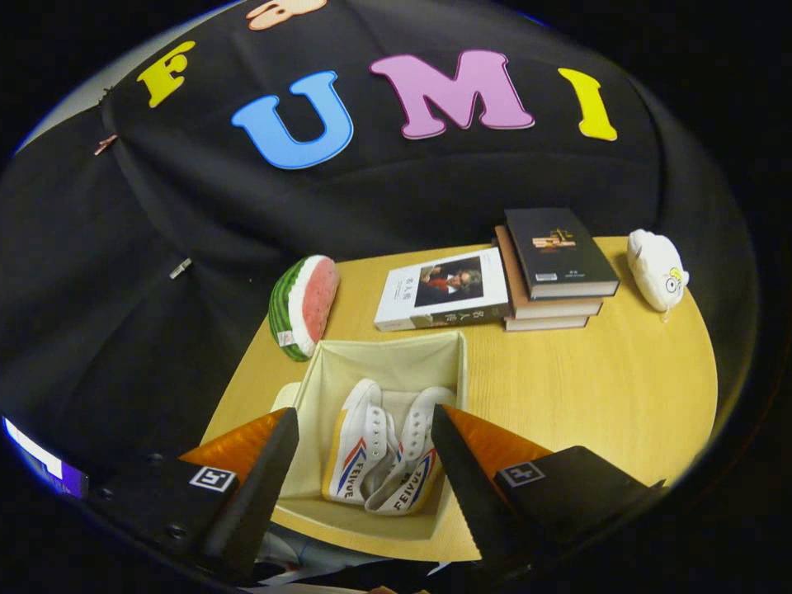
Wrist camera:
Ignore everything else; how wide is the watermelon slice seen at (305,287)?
About 0.146 m, judging by the image.

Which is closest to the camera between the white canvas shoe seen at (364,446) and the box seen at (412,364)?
I'd say the white canvas shoe.

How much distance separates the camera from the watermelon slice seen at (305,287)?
It's about 0.607 m away.

